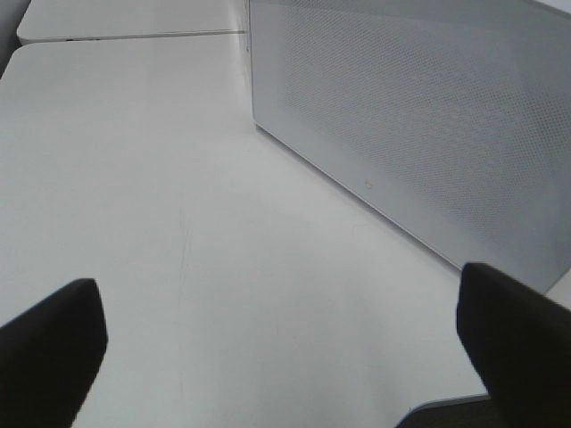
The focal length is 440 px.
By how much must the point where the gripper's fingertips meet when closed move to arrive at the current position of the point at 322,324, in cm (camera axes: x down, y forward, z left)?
(8.1, 26.2, -3.4)

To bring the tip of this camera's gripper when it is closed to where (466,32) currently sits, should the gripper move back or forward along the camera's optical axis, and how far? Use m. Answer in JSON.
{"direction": "forward", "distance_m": 0.165}

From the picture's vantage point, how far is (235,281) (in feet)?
1.349

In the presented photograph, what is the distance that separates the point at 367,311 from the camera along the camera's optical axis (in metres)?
0.390

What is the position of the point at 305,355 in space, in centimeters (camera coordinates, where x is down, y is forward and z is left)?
(13.2, 36.4, -1.8)

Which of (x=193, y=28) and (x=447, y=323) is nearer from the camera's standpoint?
(x=447, y=323)

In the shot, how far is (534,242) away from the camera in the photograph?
0.324m

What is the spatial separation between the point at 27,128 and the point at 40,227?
17.5 cm

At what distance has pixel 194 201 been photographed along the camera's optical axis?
47.7 centimetres

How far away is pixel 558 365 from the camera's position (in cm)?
8.3

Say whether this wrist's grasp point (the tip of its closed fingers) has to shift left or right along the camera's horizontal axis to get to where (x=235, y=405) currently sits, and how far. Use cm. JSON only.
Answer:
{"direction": "left", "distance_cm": 3.7}

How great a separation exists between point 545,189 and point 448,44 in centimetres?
11.7

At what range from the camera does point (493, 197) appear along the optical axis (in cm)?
33.3

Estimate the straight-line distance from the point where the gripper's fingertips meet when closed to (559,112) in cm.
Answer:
23.3

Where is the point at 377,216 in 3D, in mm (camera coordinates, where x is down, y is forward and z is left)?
(23, 462, -99)

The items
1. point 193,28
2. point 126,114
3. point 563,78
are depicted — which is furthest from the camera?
point 193,28

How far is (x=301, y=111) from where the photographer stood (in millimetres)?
469

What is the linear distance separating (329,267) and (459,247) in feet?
0.385

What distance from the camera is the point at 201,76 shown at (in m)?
0.636

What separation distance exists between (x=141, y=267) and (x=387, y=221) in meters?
0.250

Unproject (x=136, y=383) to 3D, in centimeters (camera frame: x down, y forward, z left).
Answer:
(14.9, 35.0, 11.6)

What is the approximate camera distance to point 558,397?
0.273ft

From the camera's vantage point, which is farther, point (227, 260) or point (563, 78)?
point (227, 260)

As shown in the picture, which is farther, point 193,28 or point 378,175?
point 193,28

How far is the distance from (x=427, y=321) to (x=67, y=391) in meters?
0.338

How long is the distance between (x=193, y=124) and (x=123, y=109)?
0.101m

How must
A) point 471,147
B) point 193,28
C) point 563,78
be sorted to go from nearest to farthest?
point 563,78, point 471,147, point 193,28
